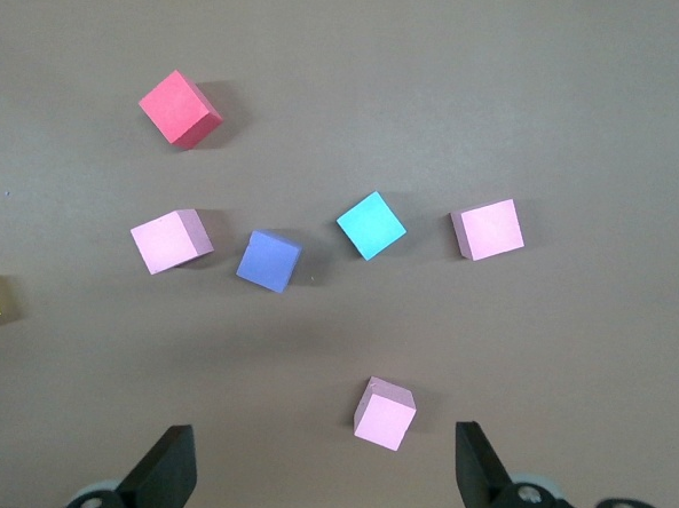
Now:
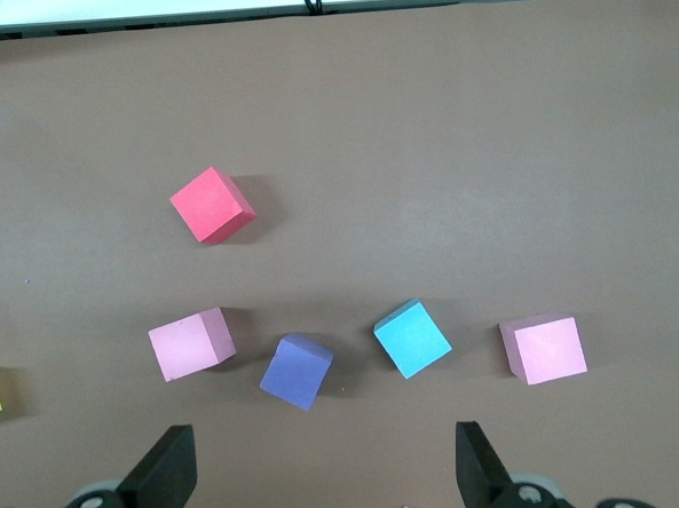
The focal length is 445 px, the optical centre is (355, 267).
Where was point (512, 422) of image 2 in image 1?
[462, 299]
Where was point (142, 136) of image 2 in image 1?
[104, 44]
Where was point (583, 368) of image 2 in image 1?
[520, 244]
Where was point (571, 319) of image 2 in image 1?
[511, 201]
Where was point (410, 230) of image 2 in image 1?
[367, 129]
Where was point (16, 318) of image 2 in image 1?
[1, 229]
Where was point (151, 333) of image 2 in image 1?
[133, 231]
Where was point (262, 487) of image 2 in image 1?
[246, 368]
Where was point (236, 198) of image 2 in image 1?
[202, 101]
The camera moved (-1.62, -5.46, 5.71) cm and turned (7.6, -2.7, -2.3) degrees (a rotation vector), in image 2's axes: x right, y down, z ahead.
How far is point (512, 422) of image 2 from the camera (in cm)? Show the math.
Match in image 1: (462, 299)
Lens distortion: small
With the camera's turn undone = (462, 299) rotated by (-7.6, 2.7, 2.3) degrees = (484, 365)
Disparity in y = 365 - 422 = -57 px
Pixels from centre = 365 - 267 = 98 px
Depth = (focal length * move down - pixels from centre * move ahead) / disparity = (445 * (-5.46) - 98 * 5.71) / (-57) = (-2429.7 - 559.58) / (-57) = -2989.28 / (-57) = 52.4 cm
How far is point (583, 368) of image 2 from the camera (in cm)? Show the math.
Match in image 1: (520, 244)
Lens distortion: small
With the camera's turn undone = (520, 244) rotated by (-7.6, 2.7, 2.3) degrees = (544, 310)
Disparity in y = 310 - 368 = -58 px
Pixels from centre = 310 - 267 = 43 px
Depth = (focal length * move down - pixels from centre * move ahead) / disparity = (445 * (-5.46) - 43 * 5.71) / (-58) = (-2429.7 - 245.53) / (-58) = -2675.23 / (-58) = 46.1 cm
